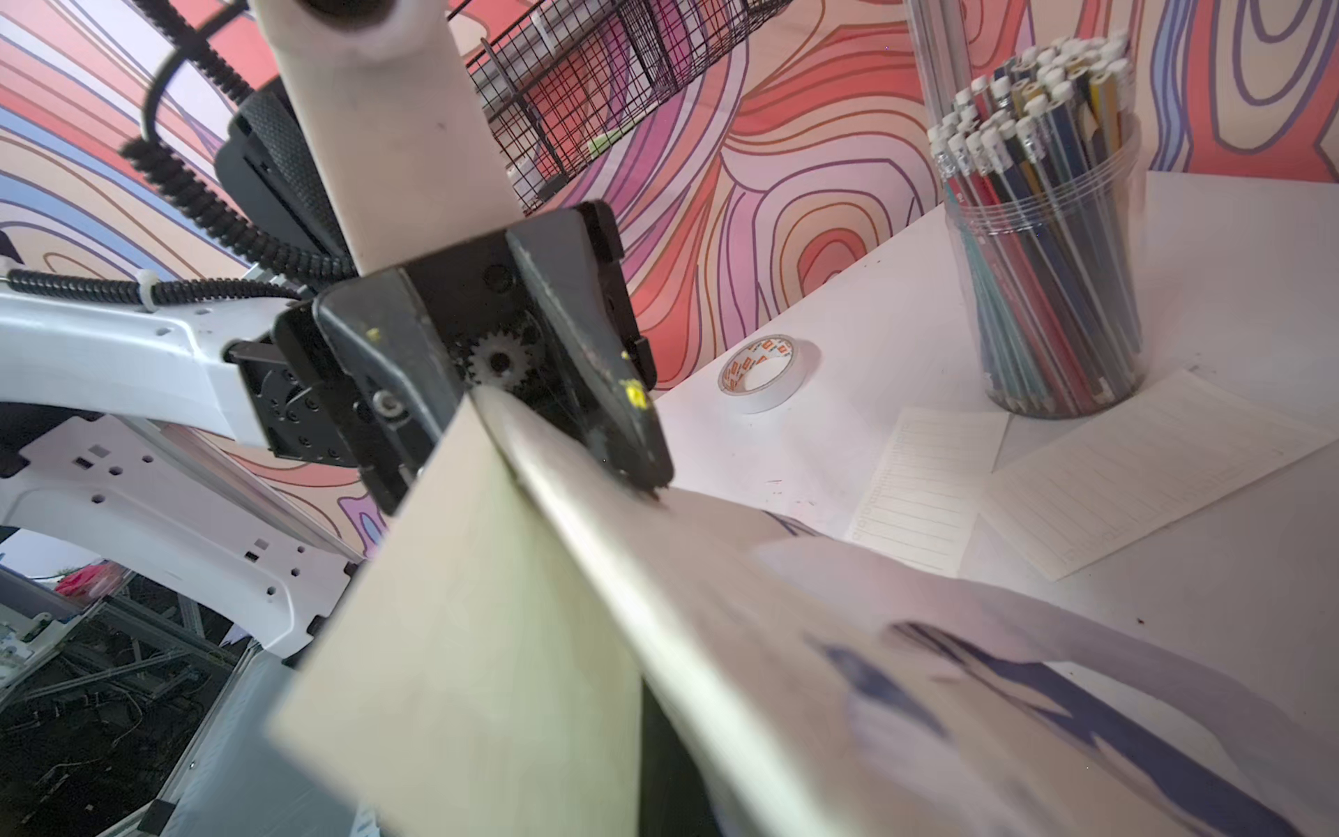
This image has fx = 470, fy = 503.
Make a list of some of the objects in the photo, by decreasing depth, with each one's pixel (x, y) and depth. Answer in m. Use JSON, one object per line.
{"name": "white tape roll", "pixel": [761, 375], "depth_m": 0.505}
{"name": "black wire basket", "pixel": [568, 79], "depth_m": 0.491}
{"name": "lined paper sheet", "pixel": [919, 510], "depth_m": 0.321}
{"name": "pencil", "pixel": [1022, 386], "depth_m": 0.314}
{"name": "pencil", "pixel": [1114, 351], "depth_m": 0.280}
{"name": "pencil", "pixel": [1010, 261], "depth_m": 0.265}
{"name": "pencil", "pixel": [1056, 293], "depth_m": 0.264}
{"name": "lined paper sheet", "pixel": [1183, 443], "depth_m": 0.262}
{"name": "clear plastic jar", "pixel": [1047, 277], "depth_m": 0.260}
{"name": "pencil", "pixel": [1031, 267], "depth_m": 0.260}
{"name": "pencil", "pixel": [1095, 222], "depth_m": 0.239}
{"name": "pencil", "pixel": [1102, 94], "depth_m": 0.209}
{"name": "pencil", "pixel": [1121, 68], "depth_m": 0.204}

